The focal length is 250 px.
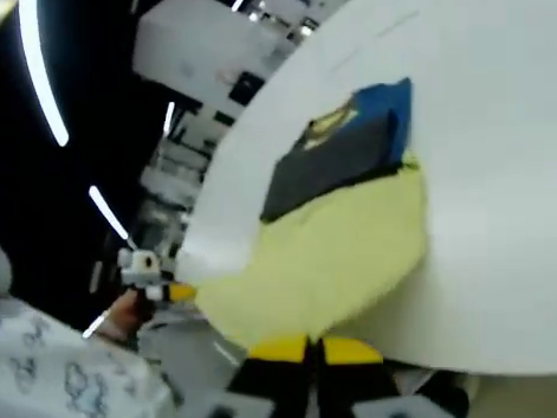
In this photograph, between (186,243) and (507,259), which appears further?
(186,243)

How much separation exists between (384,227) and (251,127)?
40.65 inches

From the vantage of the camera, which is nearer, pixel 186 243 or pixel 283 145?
pixel 283 145

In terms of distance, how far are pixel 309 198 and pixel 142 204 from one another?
18.542 ft

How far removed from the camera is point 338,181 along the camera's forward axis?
31.1cm

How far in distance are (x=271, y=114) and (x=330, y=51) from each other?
0.334 metres

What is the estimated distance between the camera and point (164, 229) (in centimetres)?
526.0

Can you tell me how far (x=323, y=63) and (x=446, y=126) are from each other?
553 millimetres

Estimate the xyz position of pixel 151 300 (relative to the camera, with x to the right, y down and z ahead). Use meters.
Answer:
(-0.248, 0.170, 0.411)

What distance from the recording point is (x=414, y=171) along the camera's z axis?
0.730 feet

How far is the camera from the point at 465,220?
0.160 meters

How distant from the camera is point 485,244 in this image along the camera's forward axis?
5.38 inches

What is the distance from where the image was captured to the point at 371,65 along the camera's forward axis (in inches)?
15.26

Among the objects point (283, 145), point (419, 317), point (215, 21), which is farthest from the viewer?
point (215, 21)

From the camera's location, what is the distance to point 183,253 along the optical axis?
1.519 meters

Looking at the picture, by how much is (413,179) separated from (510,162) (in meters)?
0.101

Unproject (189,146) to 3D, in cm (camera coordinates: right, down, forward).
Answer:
(-214.5, -149.2, 555.2)

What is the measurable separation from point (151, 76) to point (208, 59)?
946 millimetres

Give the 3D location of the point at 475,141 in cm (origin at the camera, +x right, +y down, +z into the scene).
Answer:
(17.9, -6.5, 16.9)

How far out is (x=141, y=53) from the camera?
2.423 m

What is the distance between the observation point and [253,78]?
255.3cm

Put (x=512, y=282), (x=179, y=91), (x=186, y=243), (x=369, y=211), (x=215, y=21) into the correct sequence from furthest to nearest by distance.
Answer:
(x=179, y=91) > (x=215, y=21) > (x=186, y=243) > (x=369, y=211) > (x=512, y=282)

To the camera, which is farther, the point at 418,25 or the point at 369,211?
the point at 418,25
